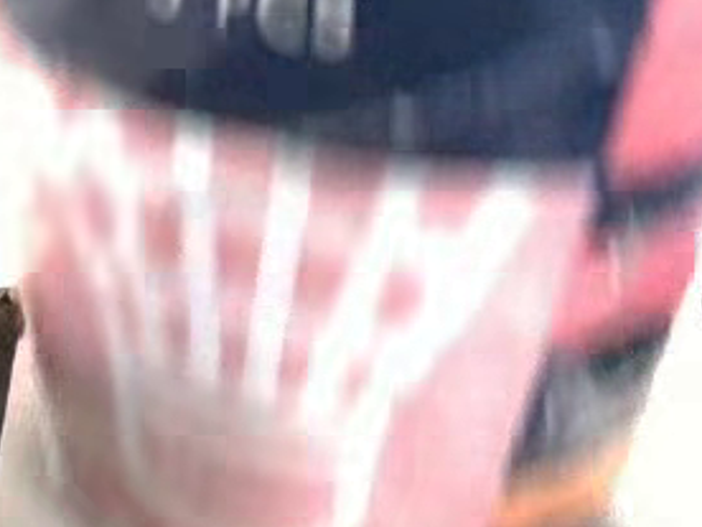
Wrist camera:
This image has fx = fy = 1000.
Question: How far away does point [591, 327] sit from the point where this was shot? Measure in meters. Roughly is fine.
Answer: 0.08

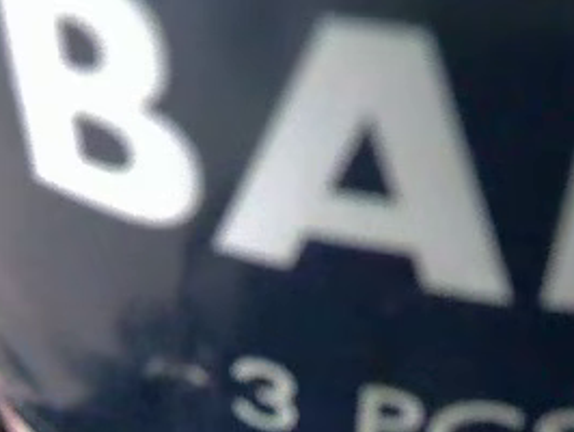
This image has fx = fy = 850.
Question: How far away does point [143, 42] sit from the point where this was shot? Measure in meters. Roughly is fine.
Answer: 0.04

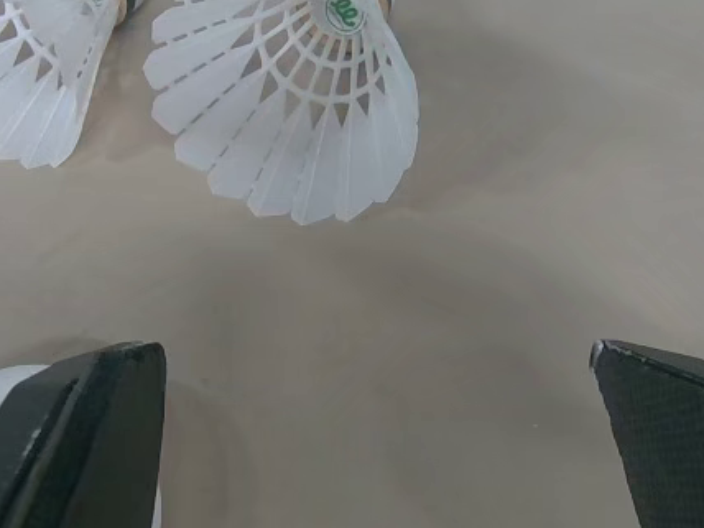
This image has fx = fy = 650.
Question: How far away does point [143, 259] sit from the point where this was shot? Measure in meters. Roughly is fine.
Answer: 0.15

